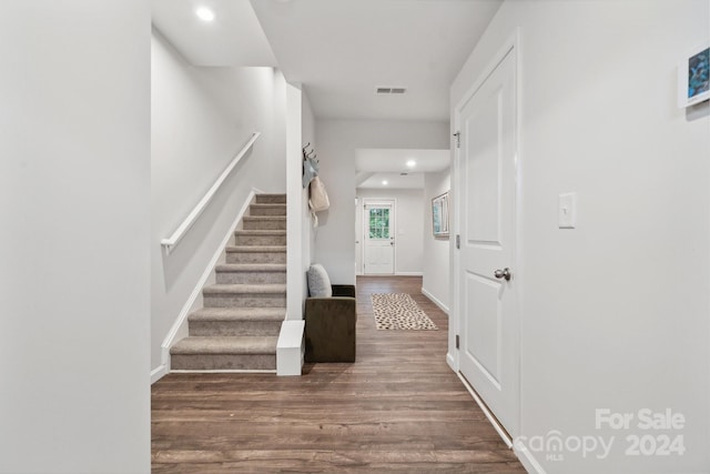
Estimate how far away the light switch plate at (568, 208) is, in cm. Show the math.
Edge pixels: (567, 193), (567, 228)
True span ≈ 13.6 cm
Apparent span = 228 - 193 = 35 px
Focal length ≈ 300 px
Distance from the camera = focal length · true span / apparent span = 300 · 13.6 / 35 = 116.6 cm
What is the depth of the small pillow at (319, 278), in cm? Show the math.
Edge pixels: (318, 263), (318, 297)
True span ≈ 30.8 cm
Apparent span = 297 - 263 = 34 px
Distance from the camera = focal length · true span / apparent span = 300 · 30.8 / 34 = 271.8 cm
